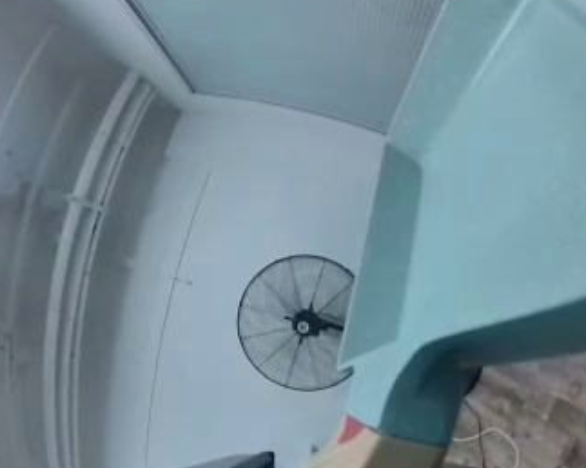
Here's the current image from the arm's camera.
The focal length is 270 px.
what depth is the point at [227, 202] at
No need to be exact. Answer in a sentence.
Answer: The distance from the camera to the point at [227, 202] is 79 inches.
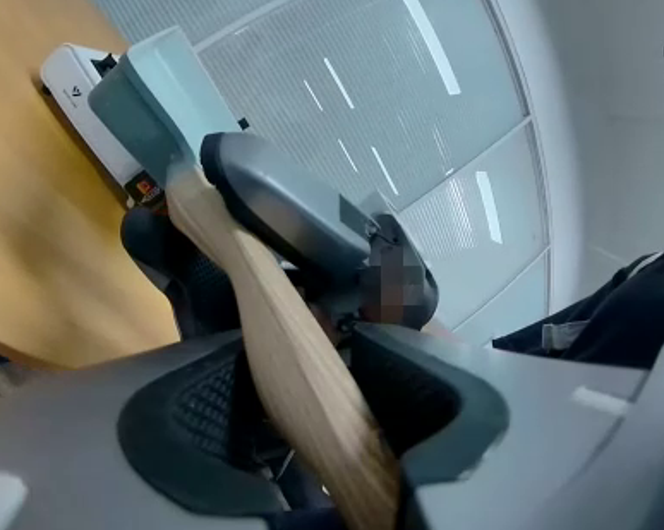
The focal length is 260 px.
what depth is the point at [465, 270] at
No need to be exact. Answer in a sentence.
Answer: The distance from the camera to the point at [465, 270] is 61 inches.
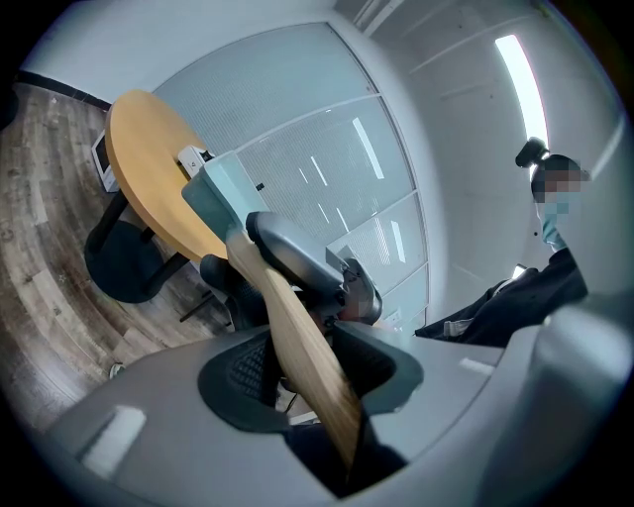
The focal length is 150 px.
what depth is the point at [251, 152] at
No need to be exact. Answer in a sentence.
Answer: The distance from the camera to the point at [251, 152] is 38 inches.
